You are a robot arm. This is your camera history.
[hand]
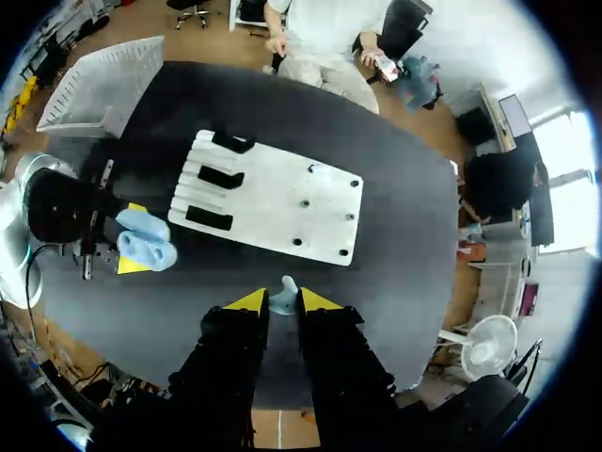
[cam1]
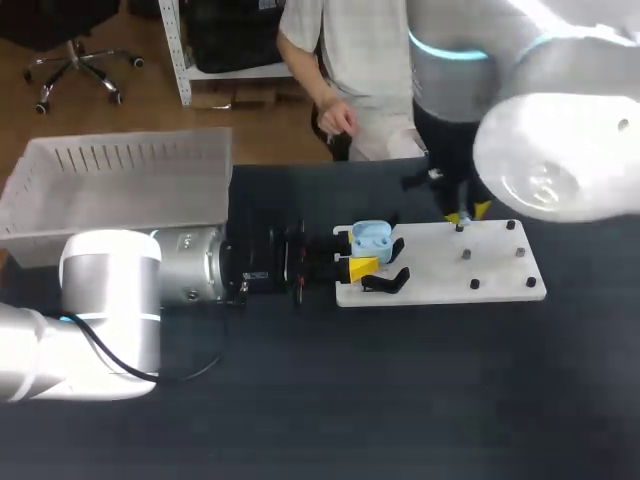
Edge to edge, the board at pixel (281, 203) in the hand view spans 15.9 centimetres.
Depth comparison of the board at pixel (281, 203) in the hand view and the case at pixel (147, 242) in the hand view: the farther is the board.
